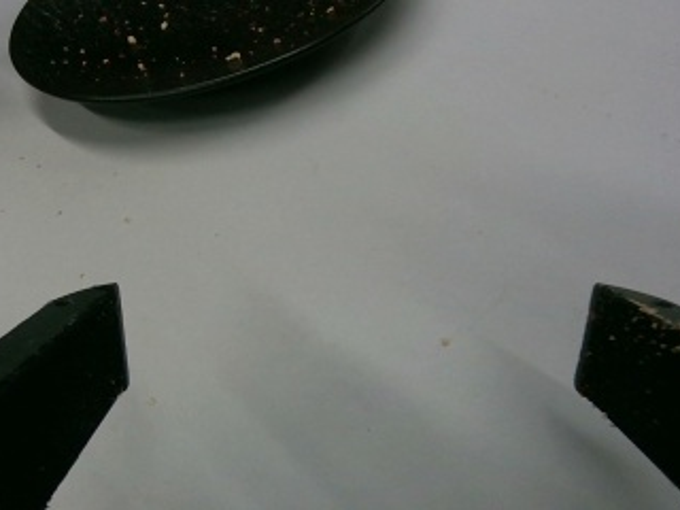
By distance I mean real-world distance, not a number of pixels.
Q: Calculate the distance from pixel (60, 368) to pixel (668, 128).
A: That's roughly 18.4 cm.
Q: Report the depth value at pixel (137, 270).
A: 15.2 cm, roughly.
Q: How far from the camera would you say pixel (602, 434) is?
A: About 10.8 cm.
